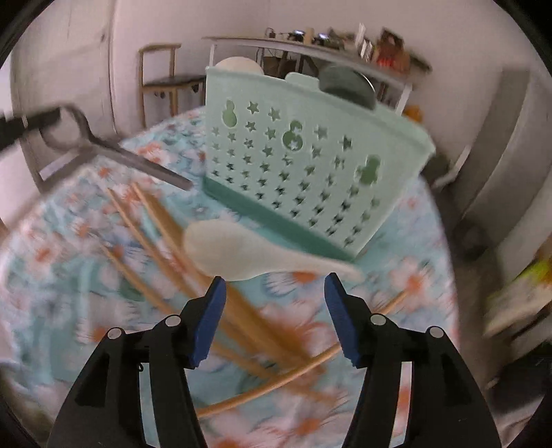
Q1. Less than 8 cm from the camera: is that where the point at <344, 272> is?
A1. No.

Q2. Depth estimate for the point at <216, 164>, please. Use cm.
A2. About 20.5 cm from the camera.

Q3. How far does the camera sit from the point at <336, 364> in cm?
A3. Depth: 13.3 cm.

Q4. Could you estimate how far the point at <221, 220> is from the camera in cm?
A4. The camera is 20.9 cm from the point at <221, 220>.

Q5. distance camera the point at <227, 324>
Use cm.
A5. Roughly 14.2 cm from the viewpoint.

Q6. how far away is the point at <256, 67> from the camera in this shot
Use cm.
A6. 19.3 cm or so.

Q7. Judge whether the point at <186, 278> lies more than 7 cm away from the camera.
A7. Yes.

